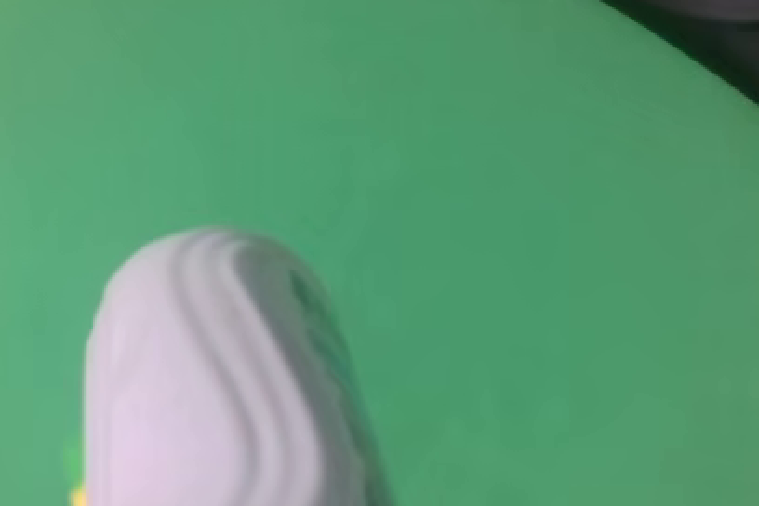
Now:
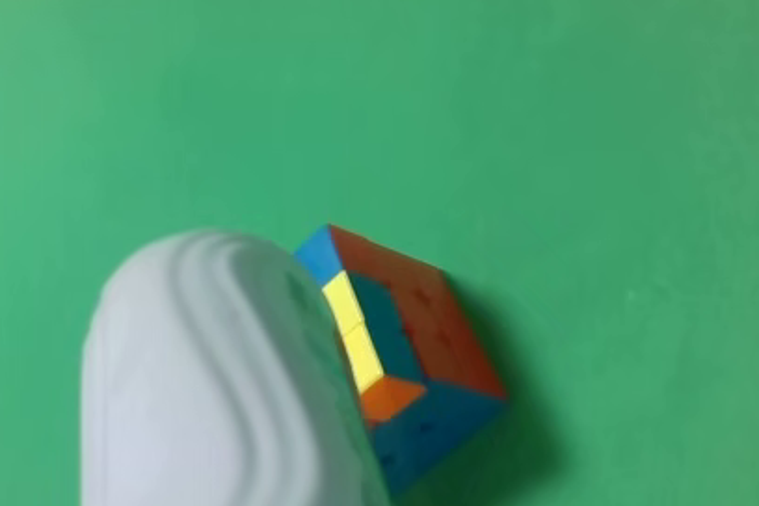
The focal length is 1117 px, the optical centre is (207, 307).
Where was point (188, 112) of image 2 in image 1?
[41, 226]
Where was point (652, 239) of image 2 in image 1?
[465, 363]
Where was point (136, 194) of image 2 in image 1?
out of view
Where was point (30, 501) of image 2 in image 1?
out of view
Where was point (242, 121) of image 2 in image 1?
[93, 237]
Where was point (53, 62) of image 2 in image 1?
out of view
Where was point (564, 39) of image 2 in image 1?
[387, 174]
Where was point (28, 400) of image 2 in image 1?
out of view
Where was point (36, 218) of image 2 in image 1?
out of view
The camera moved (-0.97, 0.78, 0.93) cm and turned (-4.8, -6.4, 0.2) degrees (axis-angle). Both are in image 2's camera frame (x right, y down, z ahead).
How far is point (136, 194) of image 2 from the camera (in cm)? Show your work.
Match in image 1: out of view, so can't triangulate
Estimated depth: about 50.7 cm
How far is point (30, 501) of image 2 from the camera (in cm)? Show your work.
Match in image 1: out of view, so can't triangulate
Estimated depth: about 50.4 cm
